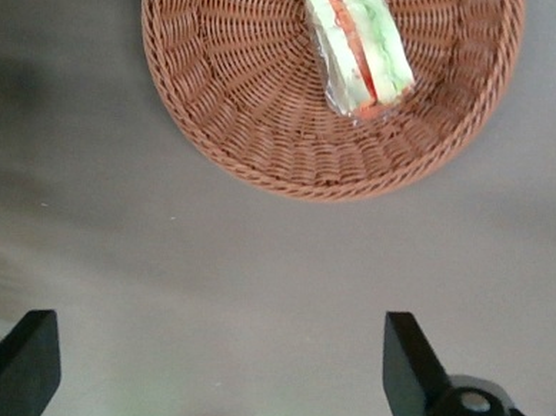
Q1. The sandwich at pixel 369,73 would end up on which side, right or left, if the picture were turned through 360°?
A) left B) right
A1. B

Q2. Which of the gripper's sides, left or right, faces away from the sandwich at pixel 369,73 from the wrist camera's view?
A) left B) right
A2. A

